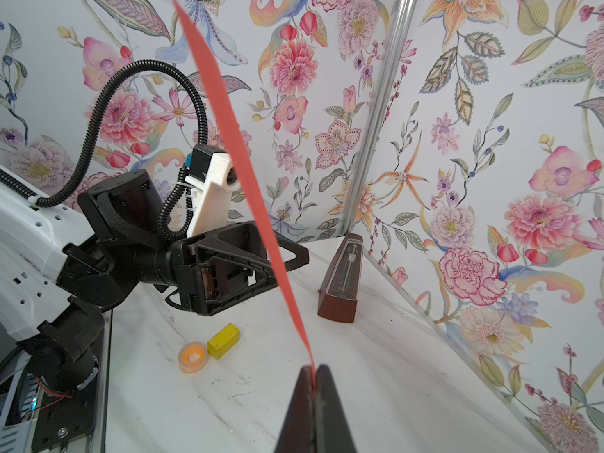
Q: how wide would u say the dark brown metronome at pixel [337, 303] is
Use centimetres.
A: roughly 8.2 cm
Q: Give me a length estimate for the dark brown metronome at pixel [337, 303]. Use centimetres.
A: Roughly 19.7 cm.
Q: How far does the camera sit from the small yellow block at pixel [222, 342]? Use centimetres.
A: Roughly 54.5 cm.
